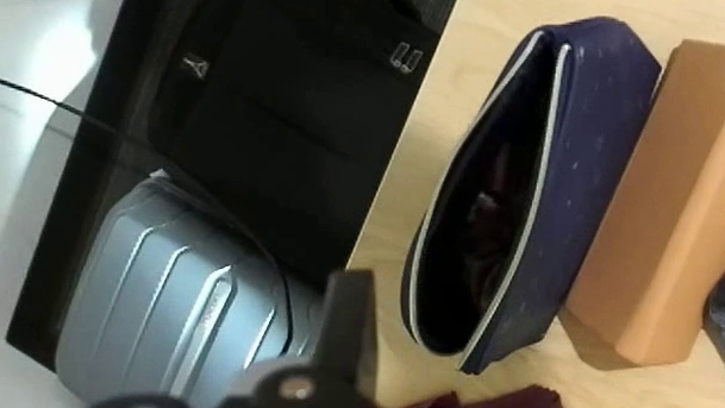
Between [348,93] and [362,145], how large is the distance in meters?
0.071

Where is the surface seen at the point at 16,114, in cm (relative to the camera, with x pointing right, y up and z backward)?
(-50.4, 13.1, -134.8)

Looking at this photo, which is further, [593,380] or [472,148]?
[593,380]

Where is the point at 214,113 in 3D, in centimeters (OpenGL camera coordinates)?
(-19.7, 12.3, -121.6)

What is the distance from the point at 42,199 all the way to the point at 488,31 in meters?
1.141

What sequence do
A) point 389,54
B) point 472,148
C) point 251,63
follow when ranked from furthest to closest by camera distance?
point 251,63 > point 389,54 > point 472,148

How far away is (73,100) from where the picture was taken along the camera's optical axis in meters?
1.437

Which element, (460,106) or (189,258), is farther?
(189,258)

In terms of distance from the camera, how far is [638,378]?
0.475 m

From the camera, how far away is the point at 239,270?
1235 millimetres

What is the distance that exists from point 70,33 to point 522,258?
1.153 meters

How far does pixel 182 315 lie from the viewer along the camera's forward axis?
1.244 meters

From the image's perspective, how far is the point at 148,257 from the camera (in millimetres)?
1266

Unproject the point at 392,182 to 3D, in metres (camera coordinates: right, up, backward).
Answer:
(0.019, 0.013, -0.531)

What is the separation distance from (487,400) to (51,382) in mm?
1095

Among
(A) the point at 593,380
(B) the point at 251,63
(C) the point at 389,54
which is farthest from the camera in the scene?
(B) the point at 251,63

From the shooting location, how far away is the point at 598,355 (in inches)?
19.03

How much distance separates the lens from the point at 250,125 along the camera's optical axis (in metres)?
1.192

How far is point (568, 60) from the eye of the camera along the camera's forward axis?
364mm

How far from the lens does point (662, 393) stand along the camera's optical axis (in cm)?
46.9

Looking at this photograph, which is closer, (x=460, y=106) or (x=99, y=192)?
(x=460, y=106)

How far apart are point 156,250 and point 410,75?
44.6 cm

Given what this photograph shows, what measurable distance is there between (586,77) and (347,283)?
257 mm
